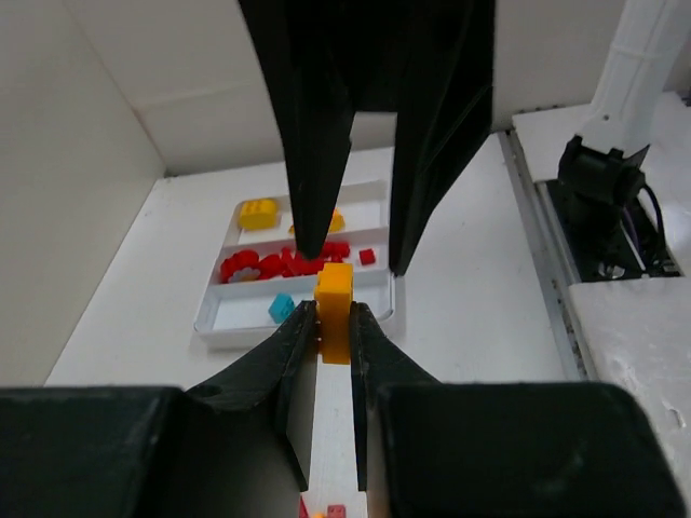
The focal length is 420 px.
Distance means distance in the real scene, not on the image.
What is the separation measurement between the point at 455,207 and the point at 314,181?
1.827ft

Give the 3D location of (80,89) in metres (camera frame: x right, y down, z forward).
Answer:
(-0.455, -0.299, 0.708)

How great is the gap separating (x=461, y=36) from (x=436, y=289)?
47.6cm

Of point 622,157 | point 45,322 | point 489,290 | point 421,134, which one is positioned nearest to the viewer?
point 421,134

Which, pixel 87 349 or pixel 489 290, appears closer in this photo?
pixel 489 290

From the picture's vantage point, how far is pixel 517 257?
59.0 centimetres

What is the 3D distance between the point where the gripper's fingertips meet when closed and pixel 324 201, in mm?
43

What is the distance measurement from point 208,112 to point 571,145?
0.664 m

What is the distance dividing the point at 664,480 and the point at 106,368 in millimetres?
688

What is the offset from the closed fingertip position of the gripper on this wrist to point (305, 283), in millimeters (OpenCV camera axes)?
(-56, 9, 449)

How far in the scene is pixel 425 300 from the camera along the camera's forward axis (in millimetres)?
569

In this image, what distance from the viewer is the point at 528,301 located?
0.538 meters

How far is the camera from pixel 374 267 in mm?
616

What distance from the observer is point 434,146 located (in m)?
0.147

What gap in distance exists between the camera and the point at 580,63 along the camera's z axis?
0.715m

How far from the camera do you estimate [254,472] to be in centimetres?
6.0

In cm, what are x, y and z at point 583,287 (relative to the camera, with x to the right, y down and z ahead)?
(29.7, 2.8, 53.1)

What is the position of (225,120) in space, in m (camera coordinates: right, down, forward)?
(-0.250, -0.293, 0.851)

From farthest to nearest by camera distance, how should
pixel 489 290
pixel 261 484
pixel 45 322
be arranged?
pixel 45 322, pixel 489 290, pixel 261 484

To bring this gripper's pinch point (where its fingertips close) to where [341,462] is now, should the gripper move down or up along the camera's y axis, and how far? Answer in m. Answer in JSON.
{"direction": "down", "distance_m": 0.197}

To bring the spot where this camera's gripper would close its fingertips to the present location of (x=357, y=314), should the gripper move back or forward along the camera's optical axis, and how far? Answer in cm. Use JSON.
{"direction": "back", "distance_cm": 2.3}

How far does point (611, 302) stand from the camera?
0.512 m

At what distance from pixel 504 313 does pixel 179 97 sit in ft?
2.346

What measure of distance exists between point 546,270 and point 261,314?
0.395 metres

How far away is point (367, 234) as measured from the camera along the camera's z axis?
24.95 inches

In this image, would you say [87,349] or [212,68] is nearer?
[87,349]

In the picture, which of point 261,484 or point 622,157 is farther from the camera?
point 622,157
